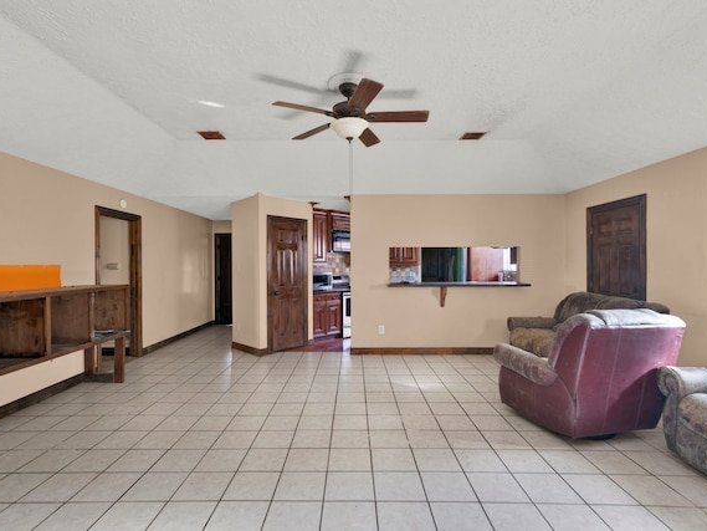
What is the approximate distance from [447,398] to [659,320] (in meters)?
1.71

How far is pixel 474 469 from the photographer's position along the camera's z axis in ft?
6.96

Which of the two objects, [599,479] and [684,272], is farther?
[684,272]

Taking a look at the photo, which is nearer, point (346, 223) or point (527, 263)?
point (527, 263)

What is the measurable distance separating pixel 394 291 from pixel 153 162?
3.46 m

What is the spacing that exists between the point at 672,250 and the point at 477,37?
9.04 ft

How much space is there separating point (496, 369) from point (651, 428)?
1.73m

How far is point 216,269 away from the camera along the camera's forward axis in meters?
7.15

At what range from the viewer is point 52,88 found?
247 centimetres

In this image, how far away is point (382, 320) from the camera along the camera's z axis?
4.83 metres

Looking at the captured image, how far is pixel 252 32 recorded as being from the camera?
6.51 ft

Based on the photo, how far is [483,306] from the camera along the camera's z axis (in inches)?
191

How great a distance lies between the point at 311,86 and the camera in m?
2.57

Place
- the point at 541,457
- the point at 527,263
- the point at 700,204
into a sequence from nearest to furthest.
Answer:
the point at 541,457 < the point at 700,204 < the point at 527,263

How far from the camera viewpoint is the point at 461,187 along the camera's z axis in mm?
4674

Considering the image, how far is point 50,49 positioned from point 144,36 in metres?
0.72

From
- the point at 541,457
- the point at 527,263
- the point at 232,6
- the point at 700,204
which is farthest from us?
the point at 527,263

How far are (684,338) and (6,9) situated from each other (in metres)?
5.35

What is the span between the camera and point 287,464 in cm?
215

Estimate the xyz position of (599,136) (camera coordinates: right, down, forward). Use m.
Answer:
(2.33, -1.23, 3.31)

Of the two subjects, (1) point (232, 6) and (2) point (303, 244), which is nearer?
(1) point (232, 6)

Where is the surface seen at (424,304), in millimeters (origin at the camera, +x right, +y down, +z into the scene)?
(989, 542, 4839)

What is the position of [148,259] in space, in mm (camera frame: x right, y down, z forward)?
(-2950, -89, 4846)
